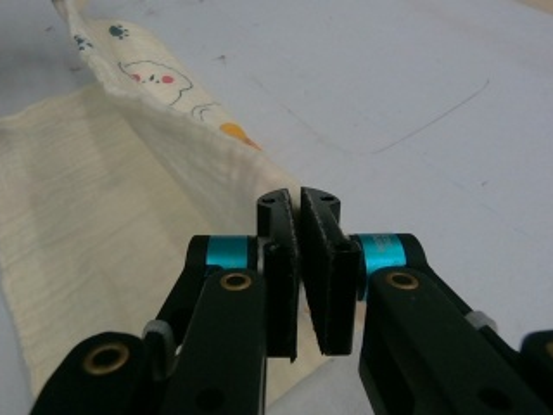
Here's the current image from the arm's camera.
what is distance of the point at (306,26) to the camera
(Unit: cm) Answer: 34.4 cm.
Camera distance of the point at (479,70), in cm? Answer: 28.9 cm.
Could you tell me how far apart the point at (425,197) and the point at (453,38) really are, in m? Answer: 0.174 m.
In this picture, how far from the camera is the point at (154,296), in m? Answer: 0.194 m.
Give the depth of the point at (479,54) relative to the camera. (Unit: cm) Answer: 30.1 cm.
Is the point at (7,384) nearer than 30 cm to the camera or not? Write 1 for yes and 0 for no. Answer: 1
